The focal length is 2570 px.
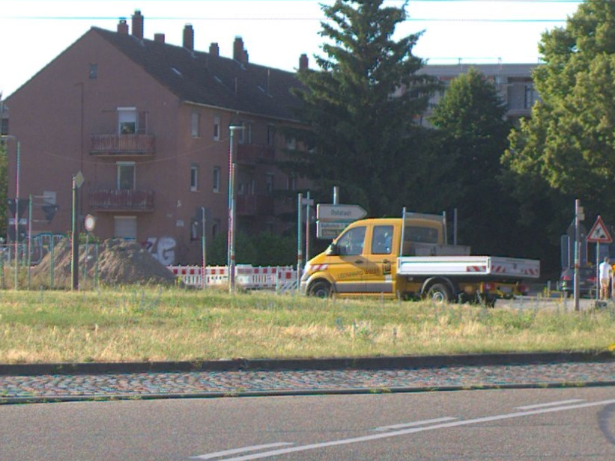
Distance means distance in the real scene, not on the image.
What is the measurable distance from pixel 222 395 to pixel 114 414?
2189 mm

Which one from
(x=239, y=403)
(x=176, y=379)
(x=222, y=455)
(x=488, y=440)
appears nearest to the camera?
(x=222, y=455)

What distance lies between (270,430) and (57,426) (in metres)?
1.56

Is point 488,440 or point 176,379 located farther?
point 176,379

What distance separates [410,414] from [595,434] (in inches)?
70.4

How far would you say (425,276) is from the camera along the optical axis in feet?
206

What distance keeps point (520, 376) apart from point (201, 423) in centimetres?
687

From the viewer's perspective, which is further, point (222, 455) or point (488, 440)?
point (488, 440)

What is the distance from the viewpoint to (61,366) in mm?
23223

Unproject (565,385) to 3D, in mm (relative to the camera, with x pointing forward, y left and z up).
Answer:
(24611, -2472, -1481)

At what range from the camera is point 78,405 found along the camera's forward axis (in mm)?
20561

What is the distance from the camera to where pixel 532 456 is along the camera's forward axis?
17488 millimetres

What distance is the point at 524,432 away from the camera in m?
19.5

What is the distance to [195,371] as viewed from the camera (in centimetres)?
2417

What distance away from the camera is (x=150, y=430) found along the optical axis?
18.5 m

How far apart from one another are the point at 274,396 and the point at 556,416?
8.42 ft

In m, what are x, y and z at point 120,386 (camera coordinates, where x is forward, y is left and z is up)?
(22.22, 1.62, -1.34)

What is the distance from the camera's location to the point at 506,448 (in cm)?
1808

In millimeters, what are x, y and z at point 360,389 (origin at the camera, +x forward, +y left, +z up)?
(23034, -478, -1418)

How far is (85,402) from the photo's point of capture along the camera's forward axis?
21159 millimetres

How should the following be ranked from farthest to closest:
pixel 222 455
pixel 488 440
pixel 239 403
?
pixel 239 403 → pixel 488 440 → pixel 222 455

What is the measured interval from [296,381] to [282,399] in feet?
5.06
